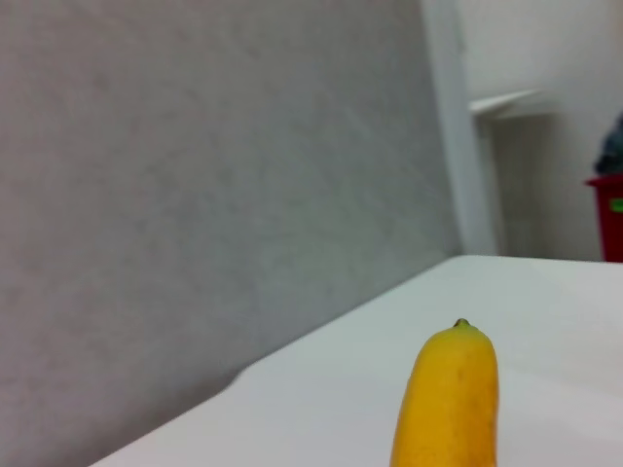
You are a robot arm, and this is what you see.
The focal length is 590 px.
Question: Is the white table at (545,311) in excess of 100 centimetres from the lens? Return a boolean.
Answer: false

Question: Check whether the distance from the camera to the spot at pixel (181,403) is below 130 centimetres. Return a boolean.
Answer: true

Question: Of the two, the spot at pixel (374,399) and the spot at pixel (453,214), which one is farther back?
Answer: the spot at pixel (453,214)

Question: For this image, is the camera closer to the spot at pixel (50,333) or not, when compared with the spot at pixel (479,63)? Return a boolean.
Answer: true

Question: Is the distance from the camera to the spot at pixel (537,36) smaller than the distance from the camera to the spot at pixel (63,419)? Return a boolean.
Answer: false

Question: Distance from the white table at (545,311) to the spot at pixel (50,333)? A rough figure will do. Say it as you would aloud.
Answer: forty-eight centimetres

